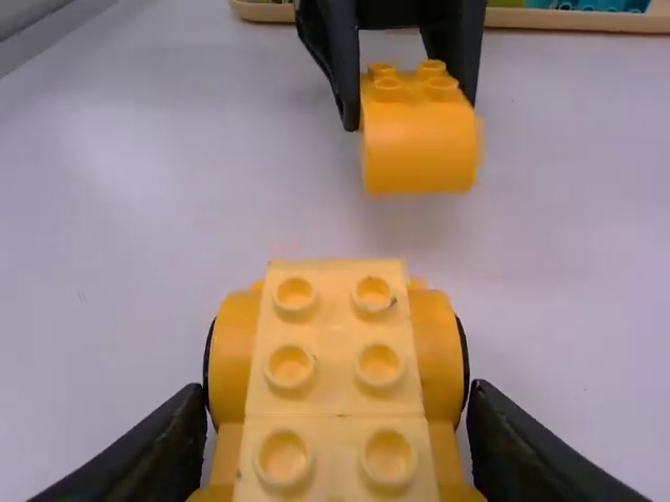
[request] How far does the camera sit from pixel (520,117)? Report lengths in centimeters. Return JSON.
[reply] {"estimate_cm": 22.2}
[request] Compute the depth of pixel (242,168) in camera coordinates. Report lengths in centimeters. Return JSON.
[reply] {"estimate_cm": 18.9}
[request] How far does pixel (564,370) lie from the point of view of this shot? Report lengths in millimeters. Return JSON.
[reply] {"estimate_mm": 120}
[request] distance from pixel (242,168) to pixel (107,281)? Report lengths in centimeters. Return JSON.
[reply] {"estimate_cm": 7.7}
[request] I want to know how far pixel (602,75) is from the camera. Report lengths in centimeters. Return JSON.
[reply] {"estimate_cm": 26.0}
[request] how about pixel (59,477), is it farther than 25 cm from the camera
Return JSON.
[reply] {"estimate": false}
